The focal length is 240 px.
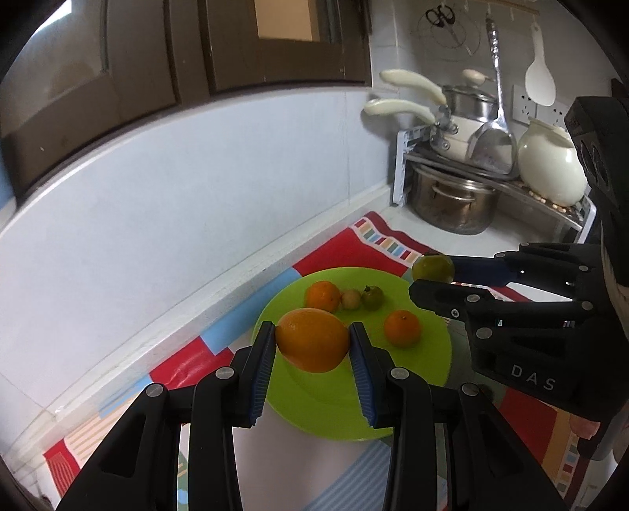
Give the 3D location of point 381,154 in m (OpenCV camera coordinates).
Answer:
(0.134, -0.215, 0.415)

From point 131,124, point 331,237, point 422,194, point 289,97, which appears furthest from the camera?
point 422,194

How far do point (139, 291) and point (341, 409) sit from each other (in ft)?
0.759

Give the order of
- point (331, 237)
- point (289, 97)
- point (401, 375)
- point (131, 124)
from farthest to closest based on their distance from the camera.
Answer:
point (331, 237)
point (289, 97)
point (131, 124)
point (401, 375)

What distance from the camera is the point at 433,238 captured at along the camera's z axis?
0.397 m

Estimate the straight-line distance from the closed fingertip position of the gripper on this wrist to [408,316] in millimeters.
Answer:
149

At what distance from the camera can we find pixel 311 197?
1.101 ft

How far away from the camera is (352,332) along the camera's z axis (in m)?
0.109

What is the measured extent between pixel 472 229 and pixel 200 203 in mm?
452

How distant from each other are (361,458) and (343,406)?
0.056 meters

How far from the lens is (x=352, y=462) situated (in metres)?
0.162

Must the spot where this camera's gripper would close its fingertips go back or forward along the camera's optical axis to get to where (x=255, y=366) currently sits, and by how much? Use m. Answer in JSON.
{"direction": "back", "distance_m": 0.049}

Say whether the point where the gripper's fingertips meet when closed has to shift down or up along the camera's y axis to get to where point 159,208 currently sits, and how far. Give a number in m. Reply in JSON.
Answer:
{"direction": "up", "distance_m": 0.089}

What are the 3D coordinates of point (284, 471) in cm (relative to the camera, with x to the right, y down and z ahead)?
(-2.5, 18.6, 15.9)

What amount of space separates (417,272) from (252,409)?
0.403ft

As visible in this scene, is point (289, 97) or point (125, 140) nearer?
point (125, 140)

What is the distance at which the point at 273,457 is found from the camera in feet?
0.559

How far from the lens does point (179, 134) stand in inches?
6.69

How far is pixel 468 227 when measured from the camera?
0.383m

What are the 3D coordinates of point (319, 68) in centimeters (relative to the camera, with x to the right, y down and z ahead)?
(1.3, -32.5, 29.9)

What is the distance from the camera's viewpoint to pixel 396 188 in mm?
444

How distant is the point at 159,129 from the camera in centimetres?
15.4

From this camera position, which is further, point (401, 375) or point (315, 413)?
point (315, 413)

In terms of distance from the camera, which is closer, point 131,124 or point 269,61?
point 131,124

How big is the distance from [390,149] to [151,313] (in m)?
0.493

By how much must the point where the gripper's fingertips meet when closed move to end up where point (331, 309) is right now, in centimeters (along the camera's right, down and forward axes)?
(2.3, 1.5, 14.4)

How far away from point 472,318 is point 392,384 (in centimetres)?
4.3
